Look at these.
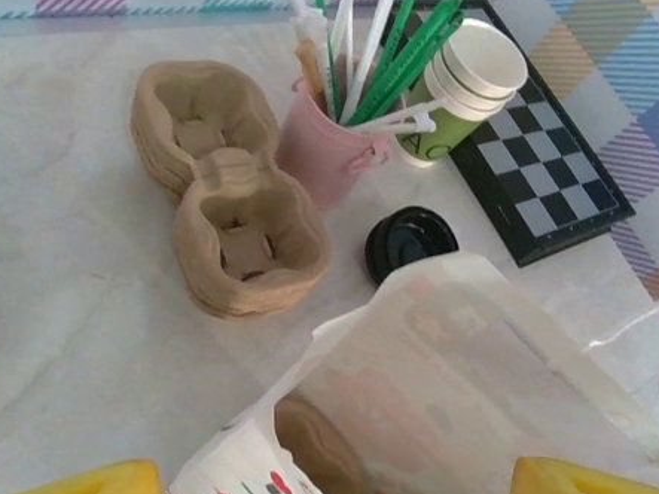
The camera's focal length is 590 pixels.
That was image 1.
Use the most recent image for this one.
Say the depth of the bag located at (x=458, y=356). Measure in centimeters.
29.0 centimetres or so.

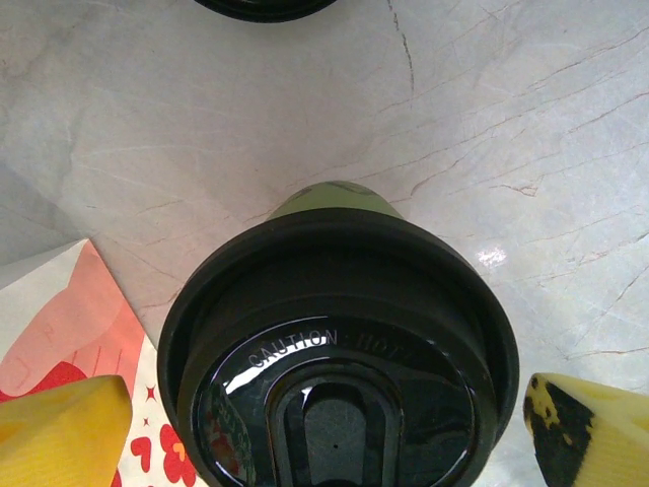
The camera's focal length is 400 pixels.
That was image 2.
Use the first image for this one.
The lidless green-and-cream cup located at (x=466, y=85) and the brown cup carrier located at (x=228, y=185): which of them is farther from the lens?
The lidless green-and-cream cup is farther.

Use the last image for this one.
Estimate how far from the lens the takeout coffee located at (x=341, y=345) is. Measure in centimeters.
About 7.8 centimetres.

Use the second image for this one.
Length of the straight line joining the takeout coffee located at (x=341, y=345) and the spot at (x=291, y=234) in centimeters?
About 2.5 centimetres.

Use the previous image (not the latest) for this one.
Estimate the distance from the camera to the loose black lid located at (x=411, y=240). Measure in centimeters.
Roughly 56.1 centimetres.

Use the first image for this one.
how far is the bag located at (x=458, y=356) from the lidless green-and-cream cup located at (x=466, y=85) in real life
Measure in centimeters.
Close to 33.3 centimetres.

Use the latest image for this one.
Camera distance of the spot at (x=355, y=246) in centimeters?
It's roughly 8.5 centimetres from the lens.

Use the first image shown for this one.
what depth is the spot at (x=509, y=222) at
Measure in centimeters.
63.5 centimetres.

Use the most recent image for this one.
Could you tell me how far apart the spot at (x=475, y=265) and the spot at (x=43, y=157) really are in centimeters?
It comes to 22.0 centimetres.

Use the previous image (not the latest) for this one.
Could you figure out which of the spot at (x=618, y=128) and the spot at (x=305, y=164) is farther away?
The spot at (x=618, y=128) is more distant.

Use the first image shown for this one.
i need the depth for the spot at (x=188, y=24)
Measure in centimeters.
Looks like 64.7 centimetres.

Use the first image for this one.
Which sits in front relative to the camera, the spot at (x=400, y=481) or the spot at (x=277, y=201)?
I'd say the spot at (x=400, y=481).

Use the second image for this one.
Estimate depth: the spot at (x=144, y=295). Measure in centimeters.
Estimated at 21.6 centimetres.

